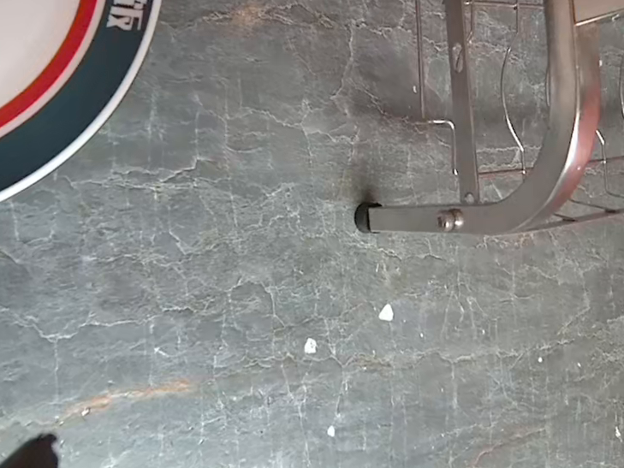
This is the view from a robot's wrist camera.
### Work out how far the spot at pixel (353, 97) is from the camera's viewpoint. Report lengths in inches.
12.3

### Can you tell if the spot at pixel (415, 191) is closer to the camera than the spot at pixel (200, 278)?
nope

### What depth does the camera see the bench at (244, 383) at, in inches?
11.7

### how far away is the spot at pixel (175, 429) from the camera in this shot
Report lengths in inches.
11.2

